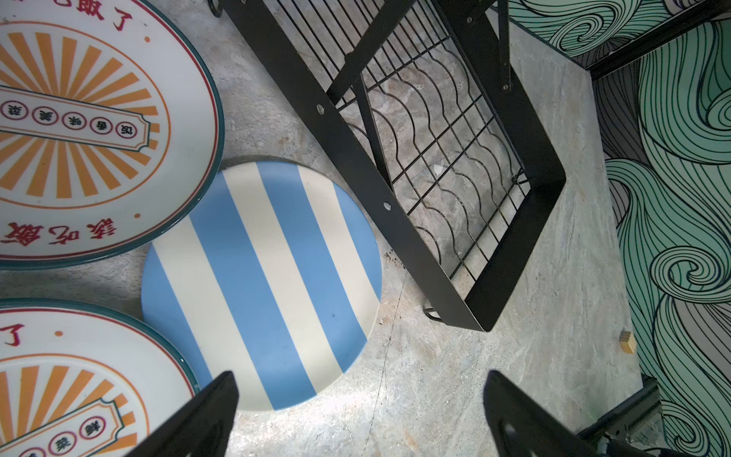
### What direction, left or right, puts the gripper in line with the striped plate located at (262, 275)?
Left.

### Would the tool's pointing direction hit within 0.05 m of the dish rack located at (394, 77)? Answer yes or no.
No.

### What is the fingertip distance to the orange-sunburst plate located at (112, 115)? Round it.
Approximately 0.25 m.

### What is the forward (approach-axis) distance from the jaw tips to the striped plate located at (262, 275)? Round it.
Approximately 0.13 m.

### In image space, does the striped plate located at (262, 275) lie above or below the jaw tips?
Above.

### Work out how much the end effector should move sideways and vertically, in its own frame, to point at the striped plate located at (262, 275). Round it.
Left: 0.08 m; down: 0.04 m.

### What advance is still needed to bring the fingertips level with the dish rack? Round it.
Approximately 0.29 m.

